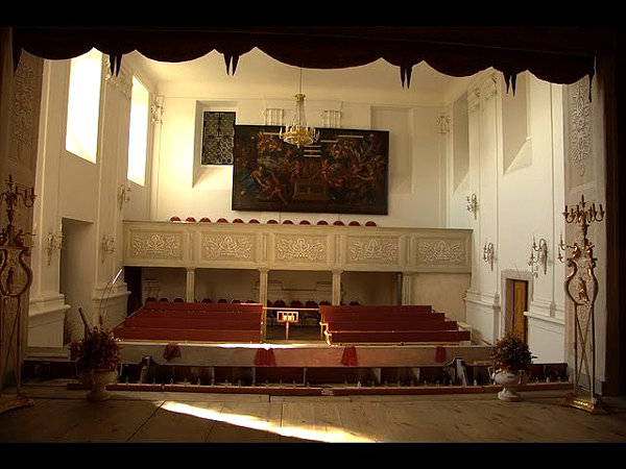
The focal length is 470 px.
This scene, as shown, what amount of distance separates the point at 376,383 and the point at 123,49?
413cm

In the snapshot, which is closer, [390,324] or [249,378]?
[249,378]

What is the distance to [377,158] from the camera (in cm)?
1346

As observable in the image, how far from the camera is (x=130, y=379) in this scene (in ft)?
16.3

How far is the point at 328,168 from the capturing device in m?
13.3

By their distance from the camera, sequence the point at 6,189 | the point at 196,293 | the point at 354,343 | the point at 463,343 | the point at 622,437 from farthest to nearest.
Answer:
1. the point at 196,293
2. the point at 463,343
3. the point at 354,343
4. the point at 6,189
5. the point at 622,437

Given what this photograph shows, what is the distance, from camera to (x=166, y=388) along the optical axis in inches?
172

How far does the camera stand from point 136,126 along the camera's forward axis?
12.5 metres

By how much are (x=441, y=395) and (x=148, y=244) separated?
332 inches

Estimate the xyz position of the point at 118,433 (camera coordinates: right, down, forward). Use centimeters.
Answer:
(-135, 138, 326)

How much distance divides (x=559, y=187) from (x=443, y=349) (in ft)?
12.6

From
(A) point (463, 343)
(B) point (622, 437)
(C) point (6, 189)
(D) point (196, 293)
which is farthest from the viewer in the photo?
(D) point (196, 293)

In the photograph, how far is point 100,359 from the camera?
395 cm

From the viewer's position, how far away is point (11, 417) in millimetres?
3535

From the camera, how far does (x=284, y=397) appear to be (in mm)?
4277

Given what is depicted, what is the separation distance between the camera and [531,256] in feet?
28.2

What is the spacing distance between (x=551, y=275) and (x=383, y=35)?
5.62m

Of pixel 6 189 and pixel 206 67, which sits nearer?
pixel 6 189

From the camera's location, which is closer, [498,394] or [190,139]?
[498,394]

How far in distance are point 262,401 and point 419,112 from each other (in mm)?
11481

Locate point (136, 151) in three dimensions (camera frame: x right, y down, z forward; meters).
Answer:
(-4.69, -2.20, 12.48)

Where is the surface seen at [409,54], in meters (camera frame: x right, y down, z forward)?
(0.95, -1.77, 4.62)

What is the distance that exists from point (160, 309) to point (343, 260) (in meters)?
4.38
